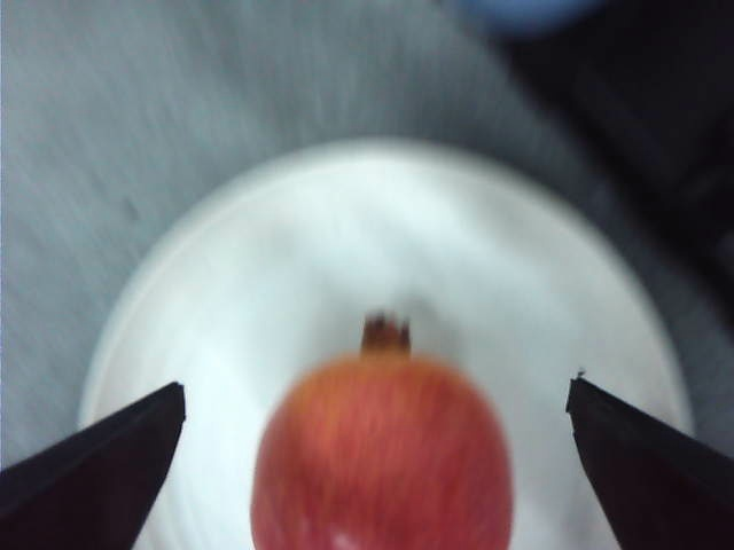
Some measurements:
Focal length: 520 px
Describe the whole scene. A red pomegranate with a brown crown sits on a round white plate, which rests on a grey surface. Two dark gripper fingers reach in from the left and right edges. A blurry black object and a bit of something blue are in the upper right.
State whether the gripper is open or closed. It is open.
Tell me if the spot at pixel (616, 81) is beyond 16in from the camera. No.
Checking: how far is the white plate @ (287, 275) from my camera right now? About 7.8in.
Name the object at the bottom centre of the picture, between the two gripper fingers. A red pomegranate.
